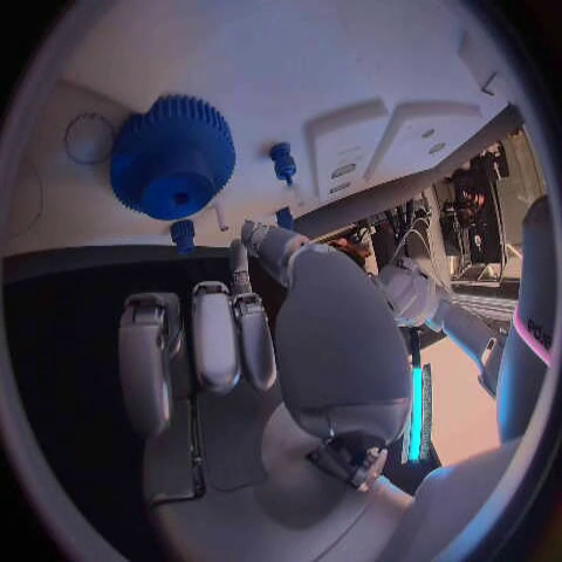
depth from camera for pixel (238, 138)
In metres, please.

The camera is 0.071 m from pixel (238, 138).

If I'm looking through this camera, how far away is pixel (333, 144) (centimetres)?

It's roughly 8.6 cm from the lens.

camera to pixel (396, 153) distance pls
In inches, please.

4.3 in, roughly.

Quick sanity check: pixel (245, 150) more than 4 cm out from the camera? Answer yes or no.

yes

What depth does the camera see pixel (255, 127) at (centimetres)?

Depth: 6.7 cm.

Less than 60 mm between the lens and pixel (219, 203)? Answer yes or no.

no

